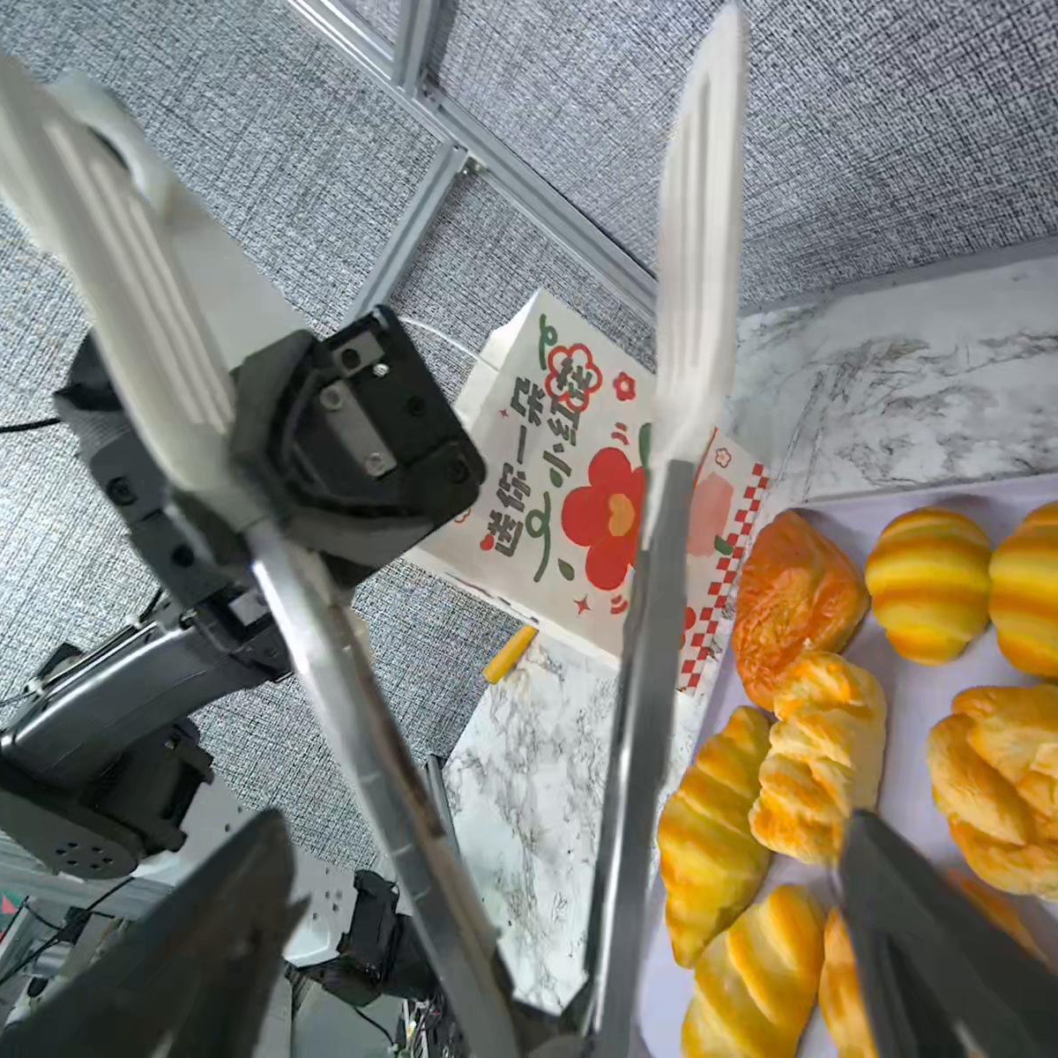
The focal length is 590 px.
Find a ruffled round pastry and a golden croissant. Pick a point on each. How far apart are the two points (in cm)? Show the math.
Ruffled round pastry: pixel (927, 567), depth ~ 33.2 cm
Golden croissant: pixel (715, 861), depth ~ 36.0 cm
Offset in the image plane ~ 20.4 cm
Depth offset = 36.0 - 33.2 = 2.8 cm
Distance = sqrt(offset in the image plane**2 + depth offset**2) = sqrt(20.4**2 + 2.8**2) = 20.6 cm
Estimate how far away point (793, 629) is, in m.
0.41
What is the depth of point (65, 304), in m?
0.68
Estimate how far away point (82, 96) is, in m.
0.14
